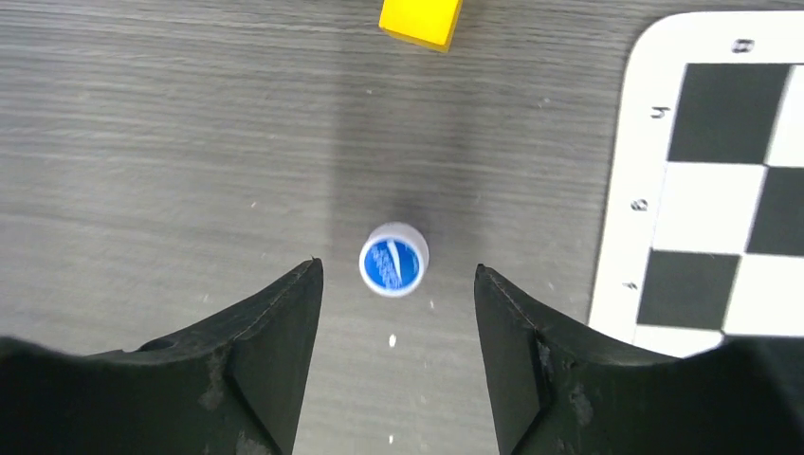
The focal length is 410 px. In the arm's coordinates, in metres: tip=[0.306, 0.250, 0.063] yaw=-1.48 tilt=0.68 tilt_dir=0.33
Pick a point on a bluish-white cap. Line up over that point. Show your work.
Bluish-white cap: at (394, 255)
Spot straight below the gripper: (409, 253)
Gap right in the picture ≈ -0.006 m
Gap up in the picture ≈ -0.001 m
Picture right, in the arm's axes = (cos(yaw), sin(yaw)) = (cos(-1.48), sin(-1.48)) = (0.091, -0.996)
Picture up, in the arm's axes = (-sin(yaw), cos(yaw)) = (0.996, 0.091)
Move = gap right · picture right + gap up · picture up = -0.006 · (0.091, -0.996) + (-0.001) · (0.996, 0.091) = (-0.002, 0.006) m
New position = tip + move = (0.306, 0.250) + (-0.002, 0.006) = (0.304, 0.256) m
Length of the move = √((-0.002)² + 0.006²) = 0.006 m
Lined up already (within 0.02 m)? 0.006 < 0.02, so yes
